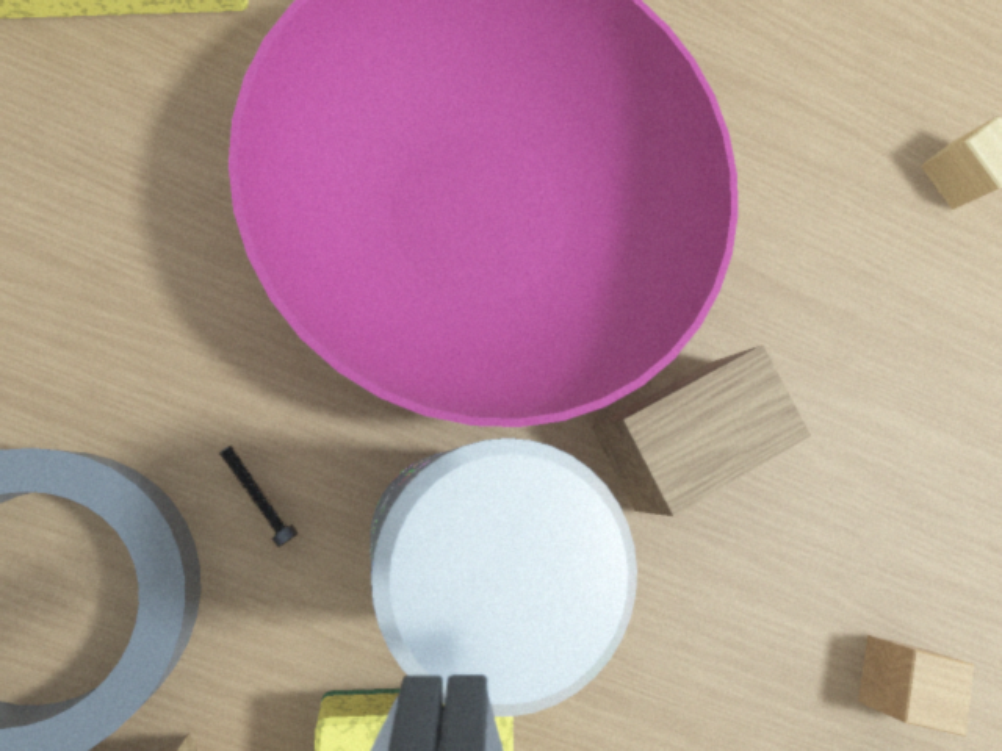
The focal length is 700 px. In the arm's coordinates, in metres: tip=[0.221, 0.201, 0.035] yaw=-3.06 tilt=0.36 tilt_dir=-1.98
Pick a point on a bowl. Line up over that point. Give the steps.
Bowl: pixel (484, 197)
Going straight down, the gripper lands at: (436, 671)
Offset right in the picture ≈ 0.030 m
Offset up in the picture ≈ 0.164 m
Picture right, in the arm's axes = (cos(yaw), sin(yaw)) = (cos(-3.06), sin(-3.06)) = (-0.997, -0.082)
Picture up, in the arm's axes = (-sin(yaw), cos(yaw)) = (0.082, -0.997)
Move = offset right × picture right + offset up × picture up = 0.030 × (-0.997, -0.082) + 0.164 × (0.082, -0.997) = (-0.016, -0.166) m
Goal = tip + move = (0.221, 0.201) + (-0.016, -0.166) = (0.205, 0.035) m
Distance to move = √((-0.016)² + (-0.166)²) = 0.167 m
Lined up before moving (within 0.02 m)? 0.167 ≥ 0.02, so no
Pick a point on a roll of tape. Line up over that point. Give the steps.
Roll of tape: pixel (160, 593)
Going straight down, the gripper lands at: (436, 671)
Offset right in the picture ≈ -0.086 m
Offset up in the picture ≈ 0.005 m
Picture right, in the arm's axes = (cos(yaw), sin(yaw)) = (cos(-3.06), sin(-3.06)) = (-0.997, -0.082)
Picture up, in the arm's axes = (-sin(yaw), cos(yaw)) = (0.082, -0.997)
Move = offset right × picture right + offset up × picture up = -0.086 × (-0.997, -0.082) + 0.005 × (0.082, -0.997) = (0.086, 0.002) m
Goal = tip + move = (0.221, 0.201) + (0.086, 0.002) = (0.307, 0.203) m
Distance to move = √(0.086² + 0.002²) = 0.086 m
Lined up before moving (within 0.02 m)? 0.086 ≥ 0.02, so no
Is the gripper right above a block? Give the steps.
Block: pixel (702, 432)
Going straight down, the gripper lands at: (436, 671)
Offset right in the picture ≈ 0.109 m
Offset up in the picture ≈ 0.061 m
Picture right, in the arm's axes = (cos(yaw), sin(yaw)) = (cos(-3.06), sin(-3.06)) = (-0.997, -0.082)
Picture up, in the arm's axes = (-sin(yaw), cos(yaw)) = (0.082, -0.997)
Move = offset right × picture right + offset up × picture up = 0.109 × (-0.997, -0.082) + 0.061 × (0.082, -0.997) = (-0.104, -0.070) m
Goal = tip + move = (0.221, 0.201) + (-0.104, -0.070) = (0.117, 0.131) m
Distance to move = √((-0.104)² + (-0.070)²) = 0.125 m
Lined up (within 0.02 m)? 0.125 ≥ 0.02, so no
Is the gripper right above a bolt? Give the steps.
Bolt: pixel (259, 498)
Going straight down, the gripper lands at: (436, 671)
Offset right in the picture ≈ -0.057 m
Offset up in the picture ≈ 0.036 m
Picture right, in the arm's axes = (cos(yaw), sin(yaw)) = (cos(-3.06), sin(-3.06)) = (-0.997, -0.082)
Picture up, in the arm's axes = (-sin(yaw), cos(yaw)) = (0.082, -0.997)
Move = offset right × picture right + offset up × picture up = -0.057 × (-0.997, -0.082) + 0.036 × (0.082, -0.997) = (0.060, -0.031) m
Goal = tip + move = (0.221, 0.201) + (0.060, -0.031) = (0.281, 0.170) m
Distance to move = √(0.060² + (-0.031)²) = 0.068 m
Lined up (within 0.02 m)? 0.068 ≥ 0.02, so no
